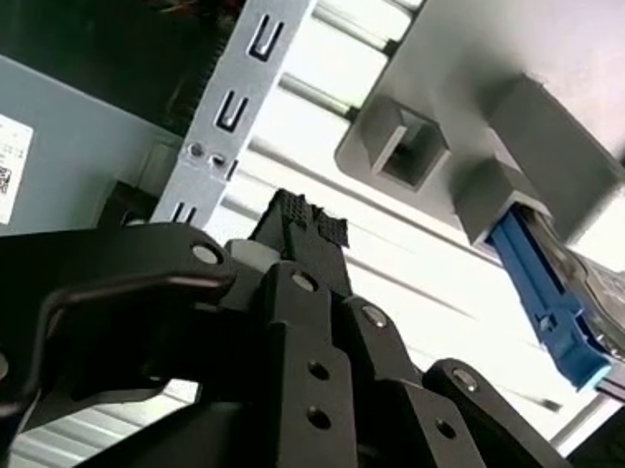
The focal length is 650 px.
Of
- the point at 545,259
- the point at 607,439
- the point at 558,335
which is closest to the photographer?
the point at 558,335

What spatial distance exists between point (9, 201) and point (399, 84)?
21.4cm

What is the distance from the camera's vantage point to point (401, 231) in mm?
399

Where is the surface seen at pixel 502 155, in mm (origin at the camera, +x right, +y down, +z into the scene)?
(104, -43, 371)

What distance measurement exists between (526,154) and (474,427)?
221 millimetres

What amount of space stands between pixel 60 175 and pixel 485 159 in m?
0.243

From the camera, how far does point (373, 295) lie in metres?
0.422

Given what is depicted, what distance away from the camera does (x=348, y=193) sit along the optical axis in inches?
15.21

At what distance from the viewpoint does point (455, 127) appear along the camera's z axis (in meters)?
0.363

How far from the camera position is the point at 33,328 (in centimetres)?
7.6

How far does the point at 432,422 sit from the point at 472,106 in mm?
288

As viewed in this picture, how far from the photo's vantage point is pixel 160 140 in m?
0.203

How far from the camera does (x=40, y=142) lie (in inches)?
7.95

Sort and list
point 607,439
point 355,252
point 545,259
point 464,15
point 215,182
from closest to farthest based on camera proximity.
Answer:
1. point 215,182
2. point 545,259
3. point 464,15
4. point 355,252
5. point 607,439

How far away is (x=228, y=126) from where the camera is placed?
0.185 m

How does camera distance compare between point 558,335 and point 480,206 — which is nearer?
point 558,335

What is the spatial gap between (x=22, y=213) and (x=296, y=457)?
17.3 cm

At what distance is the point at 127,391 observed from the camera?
0.335 feet

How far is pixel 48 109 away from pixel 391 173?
18.2cm

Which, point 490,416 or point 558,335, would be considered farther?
point 558,335

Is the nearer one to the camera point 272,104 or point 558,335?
point 558,335

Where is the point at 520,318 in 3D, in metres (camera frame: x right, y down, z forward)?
(0.135, 0.056, 0.432)

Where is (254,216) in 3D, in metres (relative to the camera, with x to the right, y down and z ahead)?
(-0.035, -0.010, 0.393)
